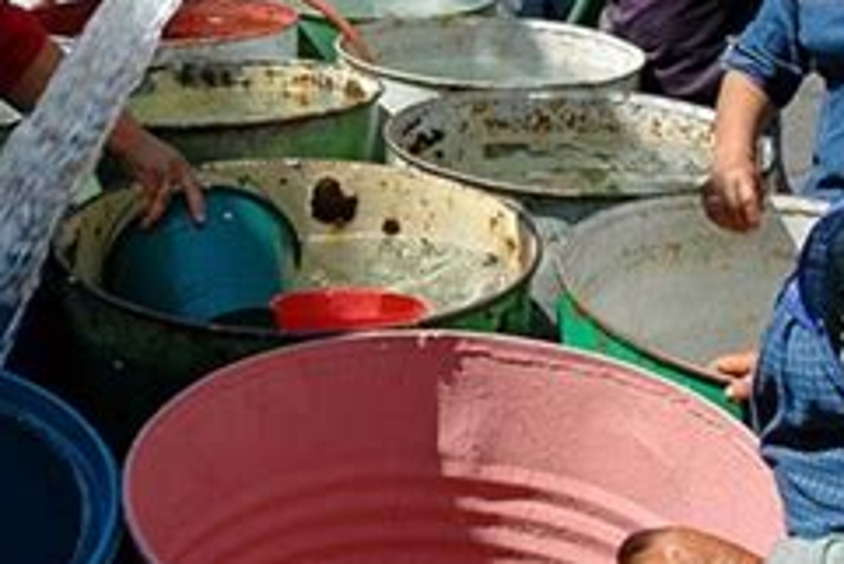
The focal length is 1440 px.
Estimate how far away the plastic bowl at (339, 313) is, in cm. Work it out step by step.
Edges: (271, 313), (426, 303)
Real size ~ 20.9 cm
Size in pixels = sqrt((426 - 271)**2 + (313 - 303)**2) = 155 px
Depth = focal length * real size / size in pixels = 1440 * 20.9 / 155 = 194.2 cm
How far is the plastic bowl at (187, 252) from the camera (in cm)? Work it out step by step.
Edges: (106, 256), (299, 256)
Real size ~ 27.5 cm
Size in pixels = 299 - 106 = 193 px
Depth = focal length * real size / size in pixels = 1440 * 27.5 / 193 = 205.2 cm
